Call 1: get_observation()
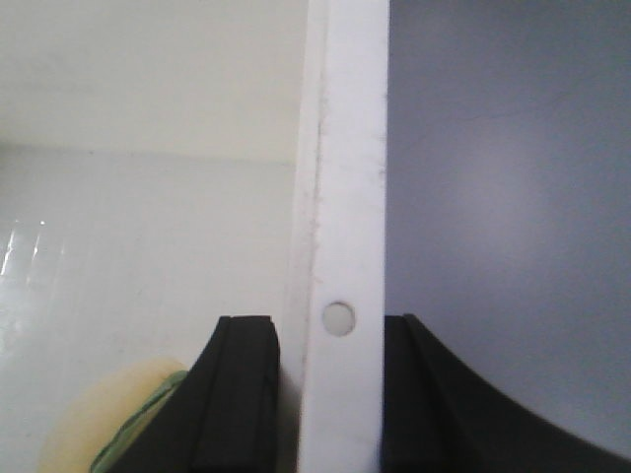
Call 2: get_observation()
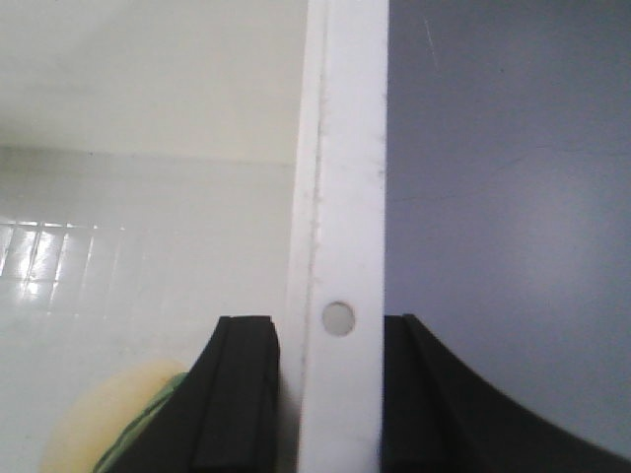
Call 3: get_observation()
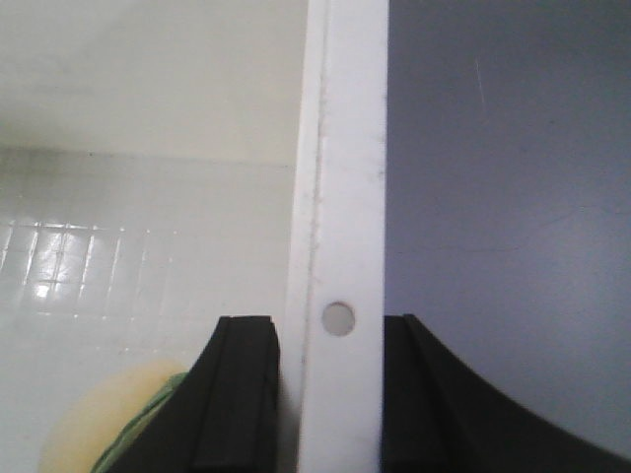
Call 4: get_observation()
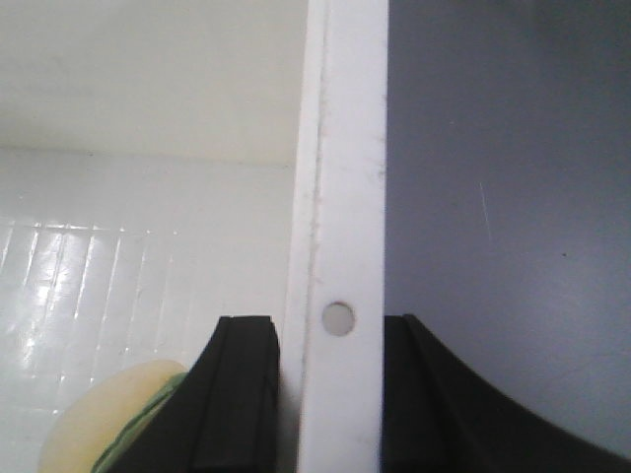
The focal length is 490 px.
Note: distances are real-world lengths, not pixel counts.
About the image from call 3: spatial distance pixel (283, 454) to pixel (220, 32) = 19.4 cm
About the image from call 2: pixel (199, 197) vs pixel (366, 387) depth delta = 24.9 cm
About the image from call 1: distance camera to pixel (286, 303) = 11.2 cm
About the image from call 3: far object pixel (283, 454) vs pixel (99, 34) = pixel (99, 34)
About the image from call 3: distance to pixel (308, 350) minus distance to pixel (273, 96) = -17.8 cm
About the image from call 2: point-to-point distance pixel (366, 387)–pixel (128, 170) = 29.9 cm
